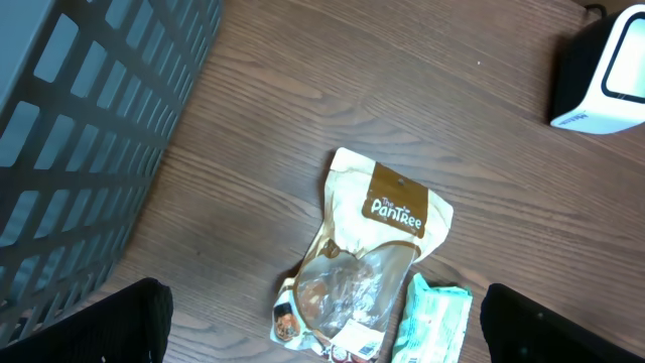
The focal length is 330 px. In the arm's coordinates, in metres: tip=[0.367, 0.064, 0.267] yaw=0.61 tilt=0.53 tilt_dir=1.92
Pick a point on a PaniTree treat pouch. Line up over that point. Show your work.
PaniTree treat pouch: pixel (386, 223)
Going straight down, the gripper lands at: (286, 225)
Gap right in the image ≈ 0.099 m
Gap up in the image ≈ 0.005 m
Image right, in the arm's axes = (cos(yaw), sin(yaw)) = (cos(0.61), sin(0.61)) = (0.820, 0.573)
Image up, in the arm's axes = (-sin(yaw), cos(yaw)) = (-0.573, 0.820)
Move = gap right × image right + gap up × image up = 0.099 × (0.820, 0.573) + 0.005 × (-0.573, 0.820) = (0.078, 0.061) m
Goal = tip + move = (0.367, 0.064) + (0.078, 0.061) = (0.445, 0.125) m
Length of the move = √(0.078² + 0.061²) = 0.099 m
Lined up already (within 0.02 m)? 0.099 ≥ 0.02, so no
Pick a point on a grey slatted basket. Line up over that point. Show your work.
Grey slatted basket: pixel (102, 62)
Going straight down, the gripper lands at: (286, 225)
Gap right in the image ≈ -0.101 m
Gap up in the image ≈ 0.098 m
Image right, in the arm's axes = (cos(yaw), sin(yaw)) = (cos(0.61), sin(0.61)) = (0.820, 0.573)
Image up, in the arm's axes = (-sin(yaw), cos(yaw)) = (-0.573, 0.820)
Move = gap right × image right + gap up × image up = -0.101 × (0.820, 0.573) + 0.098 × (-0.573, 0.820) = (-0.139, 0.022) m
Goal = tip + move = (0.367, 0.064) + (-0.139, 0.022) = (0.228, 0.086) m
Length of the move = √((-0.139)² + 0.022²) = 0.141 m
Lined up already (within 0.02 m)? 0.141 ≥ 0.02, so no
